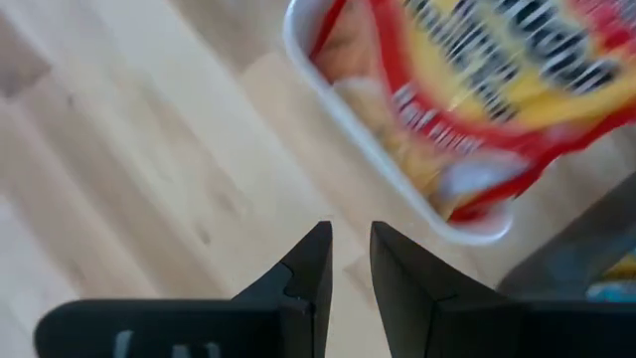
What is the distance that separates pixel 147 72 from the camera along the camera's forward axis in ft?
0.736

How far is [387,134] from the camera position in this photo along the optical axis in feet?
0.469

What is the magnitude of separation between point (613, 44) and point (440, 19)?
54mm

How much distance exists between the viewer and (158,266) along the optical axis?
0.724ft

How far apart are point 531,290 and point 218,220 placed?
0.199 m

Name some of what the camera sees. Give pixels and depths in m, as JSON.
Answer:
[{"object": "white bin", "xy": [397, 174], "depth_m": 0.148}, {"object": "red packet", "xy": [478, 99], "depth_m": 0.121}]

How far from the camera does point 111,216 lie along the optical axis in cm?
22.2

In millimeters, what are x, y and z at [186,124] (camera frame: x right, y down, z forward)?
(-97, -39, 224)

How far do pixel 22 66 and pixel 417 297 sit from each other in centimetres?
30.0

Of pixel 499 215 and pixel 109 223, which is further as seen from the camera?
pixel 109 223

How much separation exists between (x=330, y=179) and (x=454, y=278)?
0.520 feet

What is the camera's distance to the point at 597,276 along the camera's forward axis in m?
0.159

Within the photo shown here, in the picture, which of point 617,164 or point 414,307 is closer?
point 414,307

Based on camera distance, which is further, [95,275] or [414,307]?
[95,275]

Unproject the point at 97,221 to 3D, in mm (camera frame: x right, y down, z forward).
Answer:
(-159, 29, 222)

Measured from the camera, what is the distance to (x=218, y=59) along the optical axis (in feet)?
0.736

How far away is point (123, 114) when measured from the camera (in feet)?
0.734

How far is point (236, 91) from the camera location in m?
0.224
